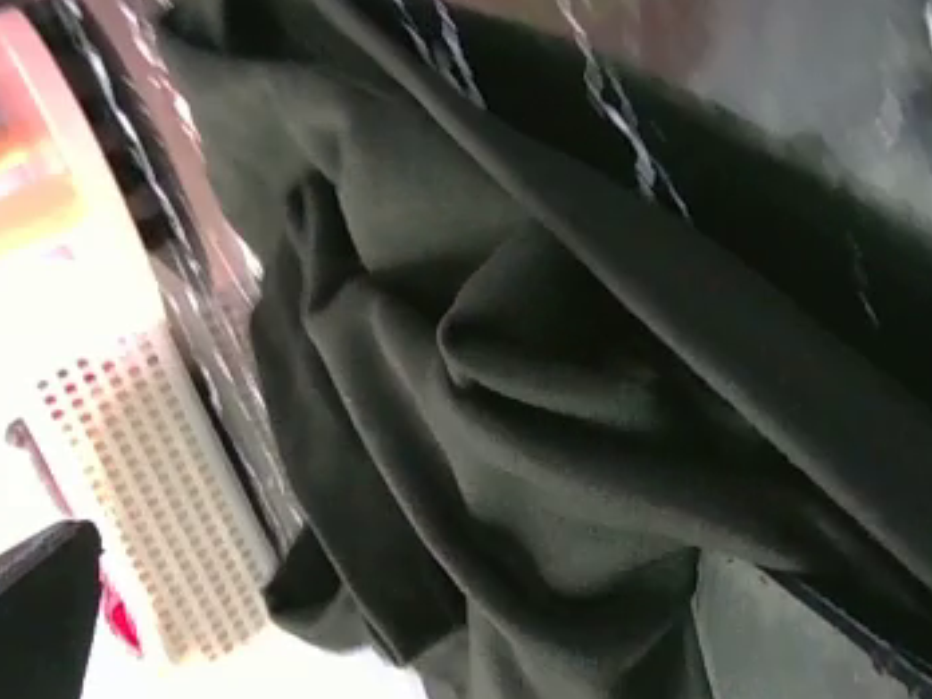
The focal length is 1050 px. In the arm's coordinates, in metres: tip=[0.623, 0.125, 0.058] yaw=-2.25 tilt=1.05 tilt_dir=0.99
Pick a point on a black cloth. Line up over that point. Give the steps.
Black cloth: pixel (550, 384)
Spot straight below the gripper: (473, 483)
Offset right in the image ≈ 0.005 m
Offset up in the image ≈ 0.026 m
Image right, in the arm's axes = (cos(yaw), sin(yaw)) = (cos(-2.25), sin(-2.25)) = (-0.628, -0.778)
Image up, in the arm's axes = (-sin(yaw), cos(yaw)) = (0.778, -0.628)
Move = offset right * image right + offset up * image up = 0.005 * (-0.628, -0.778) + 0.026 * (0.778, -0.628) = (0.017, -0.020) m
Target = tip + move = (0.623, 0.125) + (0.017, -0.020) = (0.640, 0.105) m
Length of the move = sqrt(0.017^2 + (-0.020)^2) = 0.026 m
Lined up before moving (within 0.02 m)? 0.026 >= 0.02, so no
